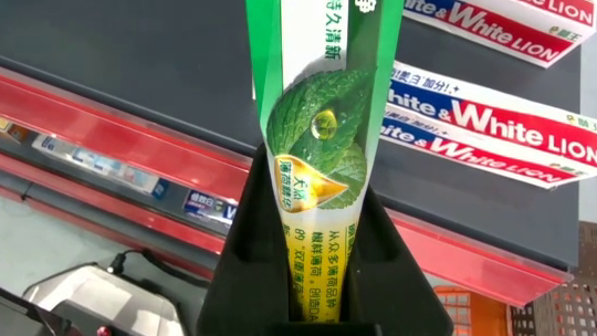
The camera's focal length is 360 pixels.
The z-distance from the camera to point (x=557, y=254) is 250 millimetres.
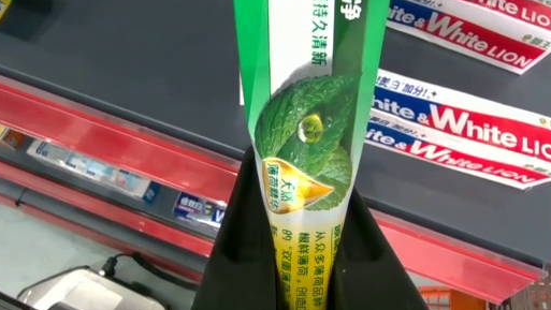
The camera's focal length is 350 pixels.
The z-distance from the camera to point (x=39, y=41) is 262 millimetres.
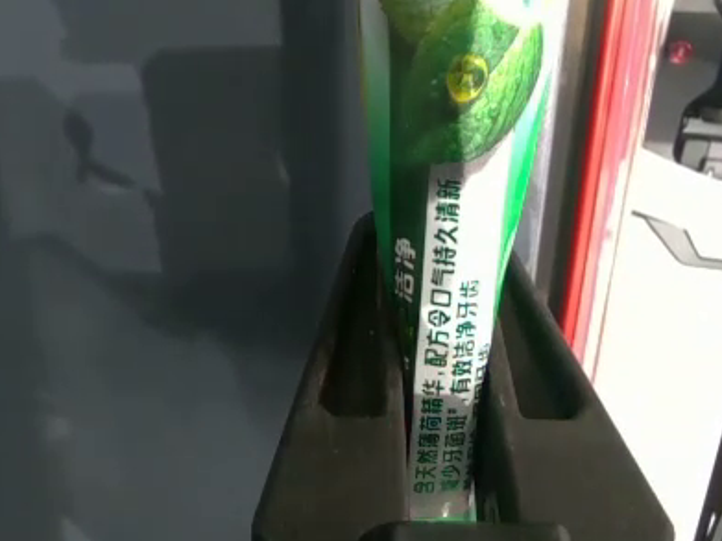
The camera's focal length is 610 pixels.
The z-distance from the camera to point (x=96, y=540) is 219 millimetres.
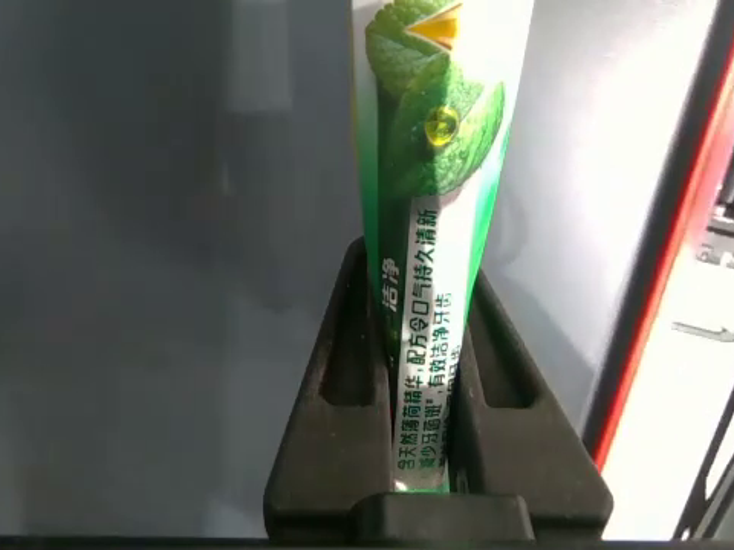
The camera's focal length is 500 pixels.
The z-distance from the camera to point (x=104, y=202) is 194 millimetres.
